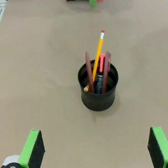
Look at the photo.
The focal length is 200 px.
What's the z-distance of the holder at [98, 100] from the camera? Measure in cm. Close to 42.2 cm.
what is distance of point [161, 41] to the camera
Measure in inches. Maybe 22.0 in.
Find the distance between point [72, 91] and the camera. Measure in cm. 50.1 cm, roughly.
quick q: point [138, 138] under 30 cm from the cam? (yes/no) No.
